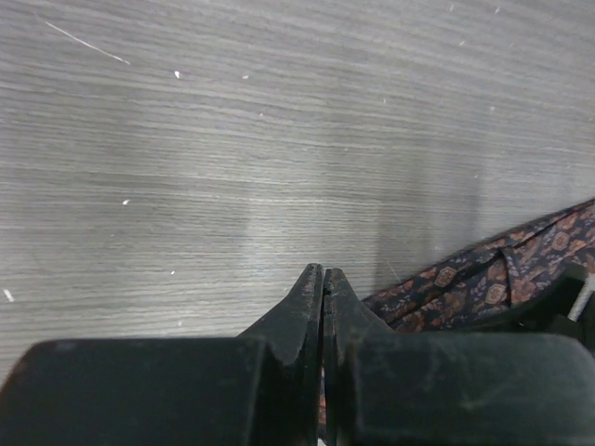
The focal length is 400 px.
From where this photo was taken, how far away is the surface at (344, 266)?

0.266 metres.

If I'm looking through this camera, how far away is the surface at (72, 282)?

0.213 metres.

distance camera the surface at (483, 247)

0.302 metres.

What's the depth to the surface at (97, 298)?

0.218 metres.

